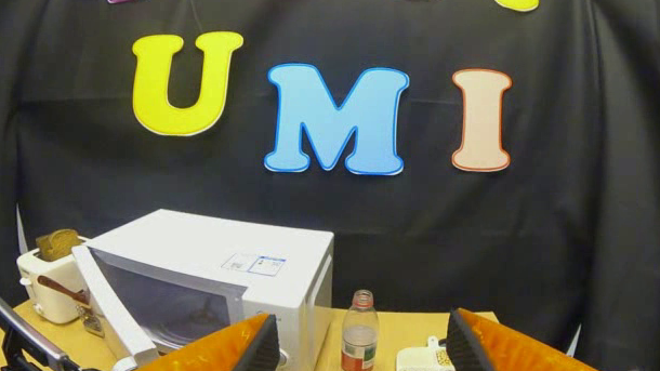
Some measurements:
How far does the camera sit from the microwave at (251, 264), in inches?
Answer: 20.4 inches
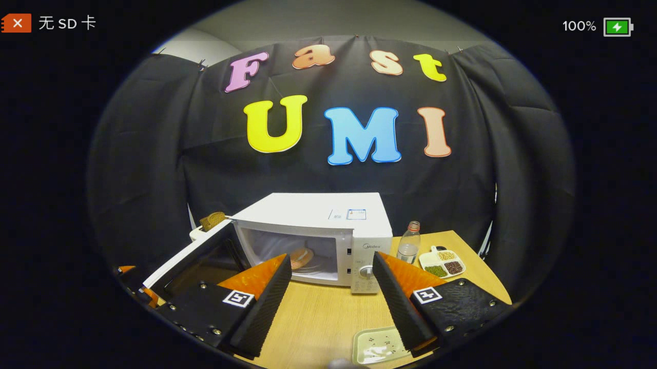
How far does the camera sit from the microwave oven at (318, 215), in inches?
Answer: 15.8 inches
